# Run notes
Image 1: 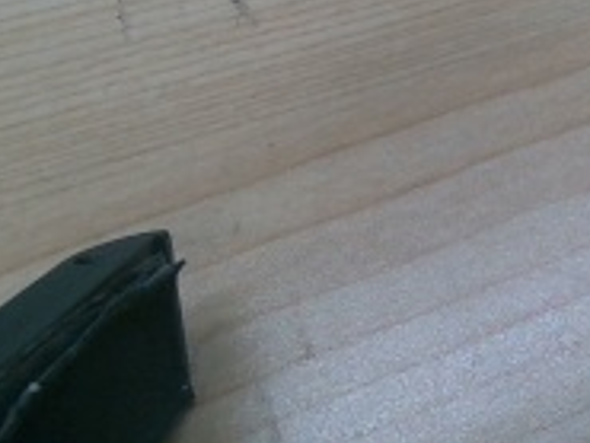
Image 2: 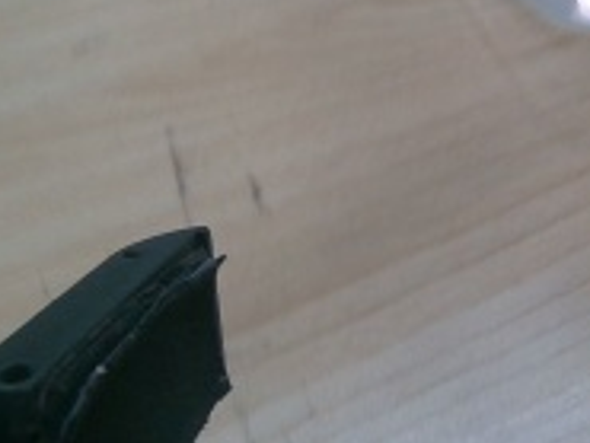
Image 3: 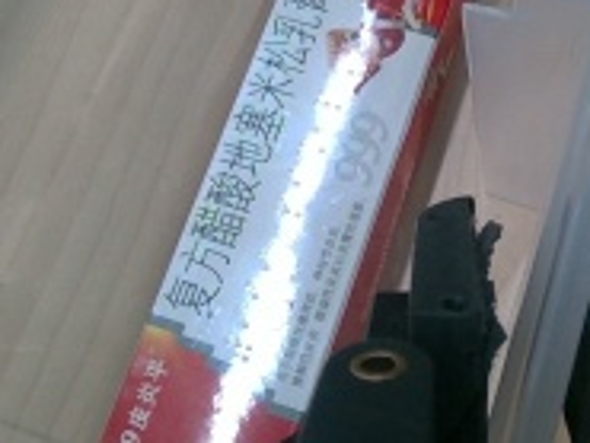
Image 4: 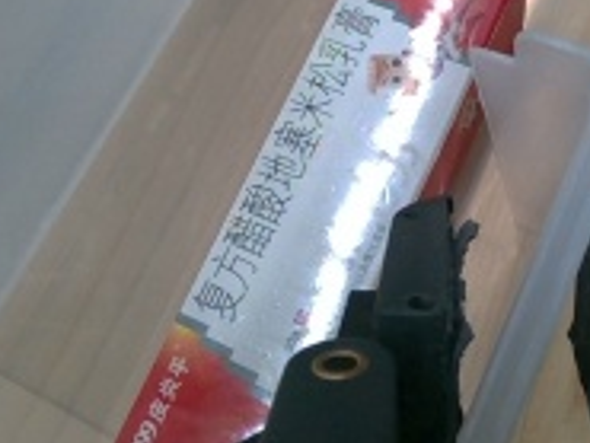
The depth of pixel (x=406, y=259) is 8.8cm.
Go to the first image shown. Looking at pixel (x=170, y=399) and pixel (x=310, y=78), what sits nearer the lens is pixel (x=170, y=399).
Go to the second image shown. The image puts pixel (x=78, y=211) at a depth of 22.6cm.
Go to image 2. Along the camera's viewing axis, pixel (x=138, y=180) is 22.8cm out.
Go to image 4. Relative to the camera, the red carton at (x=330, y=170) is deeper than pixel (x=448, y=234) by 6.3cm.
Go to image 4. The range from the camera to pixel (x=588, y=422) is 15.0cm.
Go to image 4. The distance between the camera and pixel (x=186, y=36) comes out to 21.5cm.
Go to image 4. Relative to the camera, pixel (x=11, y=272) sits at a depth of 21.4cm.
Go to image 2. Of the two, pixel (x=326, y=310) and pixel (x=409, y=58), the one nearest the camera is pixel (x=326, y=310).
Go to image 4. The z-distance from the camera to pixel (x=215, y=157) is 20.1cm.
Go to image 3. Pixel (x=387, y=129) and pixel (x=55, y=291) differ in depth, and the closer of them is pixel (x=387, y=129).
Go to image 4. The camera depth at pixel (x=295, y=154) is 16.0cm.
